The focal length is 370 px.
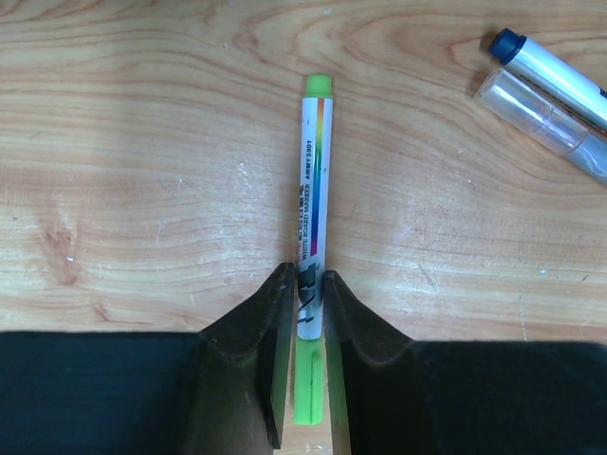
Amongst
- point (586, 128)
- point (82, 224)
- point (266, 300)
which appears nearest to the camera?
point (266, 300)

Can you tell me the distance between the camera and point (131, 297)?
0.518ft

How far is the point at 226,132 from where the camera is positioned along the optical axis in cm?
14.1

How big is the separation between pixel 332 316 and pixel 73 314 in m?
0.12

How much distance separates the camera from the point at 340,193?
0.476 ft

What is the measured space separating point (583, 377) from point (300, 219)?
0.382ft

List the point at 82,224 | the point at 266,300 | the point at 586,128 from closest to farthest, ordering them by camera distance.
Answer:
the point at 266,300
the point at 586,128
the point at 82,224

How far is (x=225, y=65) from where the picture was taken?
0.446 feet

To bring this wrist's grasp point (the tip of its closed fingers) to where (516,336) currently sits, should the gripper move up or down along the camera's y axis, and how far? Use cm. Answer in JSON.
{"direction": "down", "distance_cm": 2.7}

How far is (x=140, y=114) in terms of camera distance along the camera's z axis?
141mm

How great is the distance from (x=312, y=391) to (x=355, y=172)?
0.09m

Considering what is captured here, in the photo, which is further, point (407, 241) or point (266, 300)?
point (407, 241)

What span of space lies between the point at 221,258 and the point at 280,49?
8.3 centimetres

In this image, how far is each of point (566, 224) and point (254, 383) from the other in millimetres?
142

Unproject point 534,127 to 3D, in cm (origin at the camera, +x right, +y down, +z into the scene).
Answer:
(8.0, -3.7, 13.0)

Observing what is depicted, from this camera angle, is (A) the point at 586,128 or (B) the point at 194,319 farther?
(B) the point at 194,319

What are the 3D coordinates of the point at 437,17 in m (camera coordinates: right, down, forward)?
(0.045, -0.076, 0.130)

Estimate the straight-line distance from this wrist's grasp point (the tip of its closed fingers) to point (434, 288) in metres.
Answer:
0.05

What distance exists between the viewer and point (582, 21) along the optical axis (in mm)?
129

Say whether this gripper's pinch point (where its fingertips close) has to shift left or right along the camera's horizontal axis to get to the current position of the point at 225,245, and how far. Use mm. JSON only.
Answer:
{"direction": "left", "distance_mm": 34}

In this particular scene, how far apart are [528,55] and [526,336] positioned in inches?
4.36

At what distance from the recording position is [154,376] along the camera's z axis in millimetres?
32

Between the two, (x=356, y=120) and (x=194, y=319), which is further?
(x=194, y=319)

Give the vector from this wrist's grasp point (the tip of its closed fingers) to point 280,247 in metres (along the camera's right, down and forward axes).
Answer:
(-0.011, -0.012, 0.002)

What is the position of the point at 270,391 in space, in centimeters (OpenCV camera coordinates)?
(-0.9, 3.7, 8.5)

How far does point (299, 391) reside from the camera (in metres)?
0.16

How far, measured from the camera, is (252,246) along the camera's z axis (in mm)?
151
